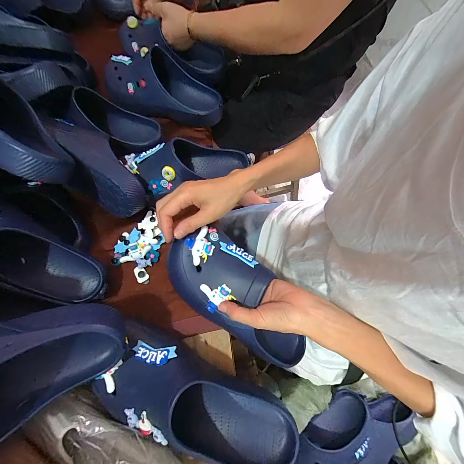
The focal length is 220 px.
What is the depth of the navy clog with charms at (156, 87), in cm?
50.0
